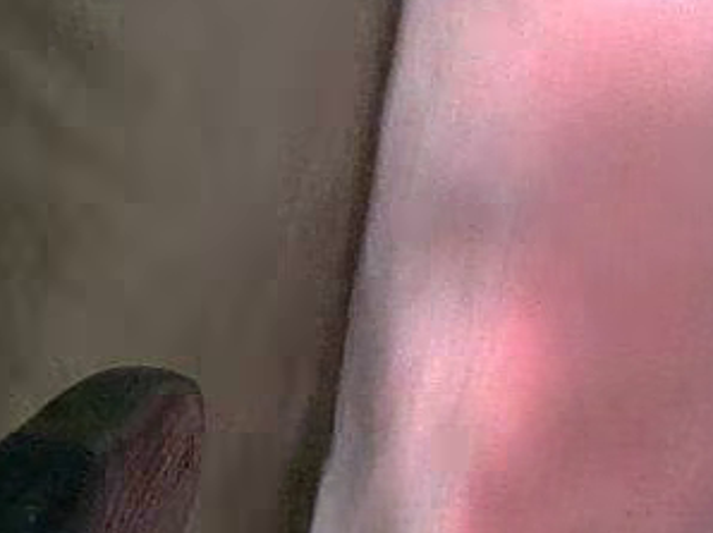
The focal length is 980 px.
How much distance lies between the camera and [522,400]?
17.3 centimetres

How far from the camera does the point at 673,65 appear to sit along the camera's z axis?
176mm

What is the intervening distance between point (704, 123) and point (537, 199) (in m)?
0.034

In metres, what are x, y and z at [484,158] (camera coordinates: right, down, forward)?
(0.024, -0.020, 0.181)

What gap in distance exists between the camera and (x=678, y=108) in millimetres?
176

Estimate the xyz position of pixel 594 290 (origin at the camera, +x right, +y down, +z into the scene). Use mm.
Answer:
(43, 4, 175)

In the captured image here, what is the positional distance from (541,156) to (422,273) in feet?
0.100

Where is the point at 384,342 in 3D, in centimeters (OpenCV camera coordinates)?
(0.6, 1.6, 19.7)

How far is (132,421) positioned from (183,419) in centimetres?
1.1

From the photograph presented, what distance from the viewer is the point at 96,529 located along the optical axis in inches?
2.97

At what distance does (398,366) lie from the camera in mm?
184

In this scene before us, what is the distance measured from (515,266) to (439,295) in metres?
0.015

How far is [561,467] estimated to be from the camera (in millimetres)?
177

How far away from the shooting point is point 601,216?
0.176 meters

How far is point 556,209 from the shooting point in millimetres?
176

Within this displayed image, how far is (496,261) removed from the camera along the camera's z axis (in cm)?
17.6
